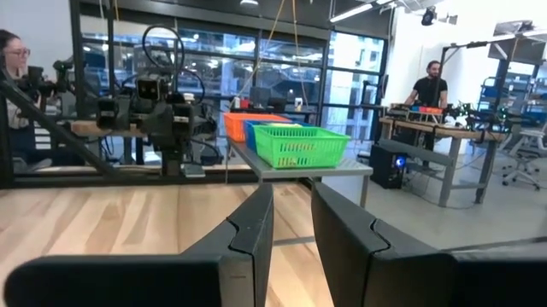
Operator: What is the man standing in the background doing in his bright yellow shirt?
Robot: His shirt is black, not yellow.
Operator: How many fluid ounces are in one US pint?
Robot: 16 fluid ounces
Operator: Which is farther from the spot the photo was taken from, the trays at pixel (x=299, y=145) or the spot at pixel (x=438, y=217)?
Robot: The spot at pixel (x=438, y=217).
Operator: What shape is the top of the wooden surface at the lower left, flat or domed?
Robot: Flat
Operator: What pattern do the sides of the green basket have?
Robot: Its sides are perforated with rows of small openings.
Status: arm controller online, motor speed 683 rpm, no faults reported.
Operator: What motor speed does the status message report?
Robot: The reported motor speed is 683 rpm.
